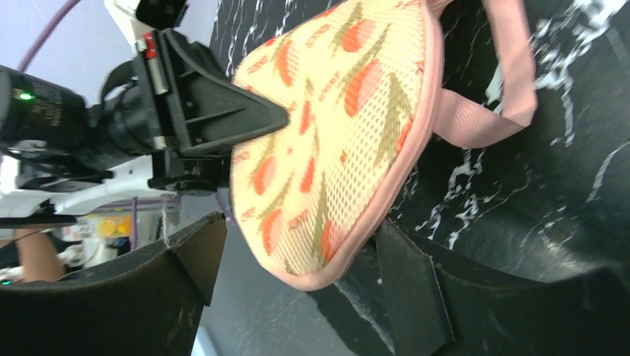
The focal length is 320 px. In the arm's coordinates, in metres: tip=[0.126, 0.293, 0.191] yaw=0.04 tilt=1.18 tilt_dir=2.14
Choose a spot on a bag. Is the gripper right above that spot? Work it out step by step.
Bag: at (348, 70)
Going straight down, the gripper lands at: (326, 217)
Gap right in the picture ≈ 0.001 m
Gap up in the picture ≈ 0.078 m
Picture right, in the arm's axes = (cos(yaw), sin(yaw)) = (cos(0.04), sin(0.04)) = (0.999, 0.040)
Picture up, in the arm's axes = (-sin(yaw), cos(yaw)) = (-0.040, 0.999)
Move = gap right × picture right + gap up × picture up = 0.001 × (0.999, 0.040) + 0.078 × (-0.040, 0.999) = (-0.002, 0.078) m
New position = tip + move = (0.126, 0.293) + (-0.002, 0.078) = (0.124, 0.371) m
Length of the move = √((-0.002)² + 0.078²) = 0.078 m
Lined up (within 0.02 m)? 0.078 ≥ 0.02, so no
